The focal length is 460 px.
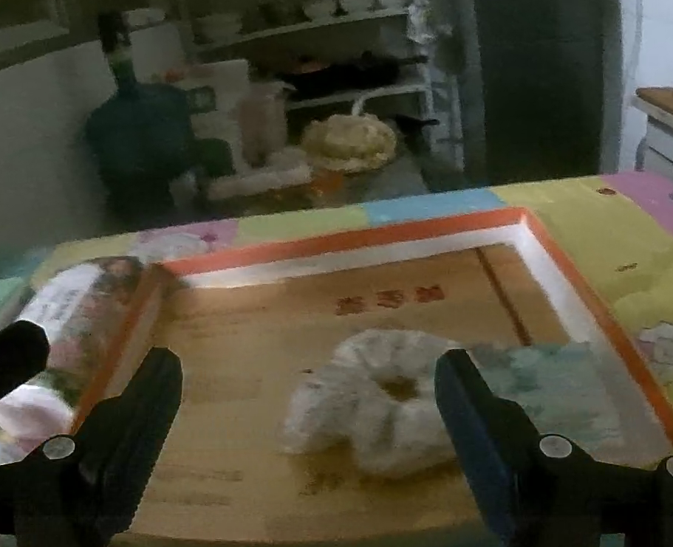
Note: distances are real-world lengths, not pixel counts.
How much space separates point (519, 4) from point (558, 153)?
2.303ft

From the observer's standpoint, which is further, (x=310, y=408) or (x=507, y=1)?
(x=507, y=1)

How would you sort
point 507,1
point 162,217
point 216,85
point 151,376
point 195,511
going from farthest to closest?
point 507,1 → point 216,85 → point 162,217 → point 195,511 → point 151,376

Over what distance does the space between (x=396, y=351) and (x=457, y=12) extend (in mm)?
1947

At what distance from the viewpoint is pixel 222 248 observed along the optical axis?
42.0 centimetres

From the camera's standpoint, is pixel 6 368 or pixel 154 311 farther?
pixel 154 311

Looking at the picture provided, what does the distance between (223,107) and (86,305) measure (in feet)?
3.784

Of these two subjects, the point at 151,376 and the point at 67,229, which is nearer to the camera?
the point at 151,376

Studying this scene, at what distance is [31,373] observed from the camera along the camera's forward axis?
0.124m

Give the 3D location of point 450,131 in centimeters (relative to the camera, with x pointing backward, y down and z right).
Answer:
(-210.8, -68.5, 56.4)

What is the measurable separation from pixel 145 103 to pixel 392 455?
0.975 meters

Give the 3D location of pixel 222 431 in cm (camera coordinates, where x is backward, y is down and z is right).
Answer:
(-23.7, 8.9, -6.2)

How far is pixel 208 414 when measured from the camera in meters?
0.249

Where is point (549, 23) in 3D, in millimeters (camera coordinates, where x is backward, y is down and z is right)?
(-1500, -987, 887)

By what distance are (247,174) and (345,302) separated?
80.1 cm

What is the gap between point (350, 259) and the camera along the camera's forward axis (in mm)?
343

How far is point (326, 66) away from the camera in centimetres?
186.4

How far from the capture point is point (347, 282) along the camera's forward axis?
0.334 metres

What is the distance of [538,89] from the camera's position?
166.8 cm

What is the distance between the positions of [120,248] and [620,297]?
471 mm

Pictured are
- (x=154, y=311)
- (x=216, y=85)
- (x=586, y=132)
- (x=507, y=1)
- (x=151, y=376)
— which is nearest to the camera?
(x=151, y=376)

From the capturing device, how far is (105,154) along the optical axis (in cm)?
96.6

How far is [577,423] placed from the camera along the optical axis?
6.77 inches
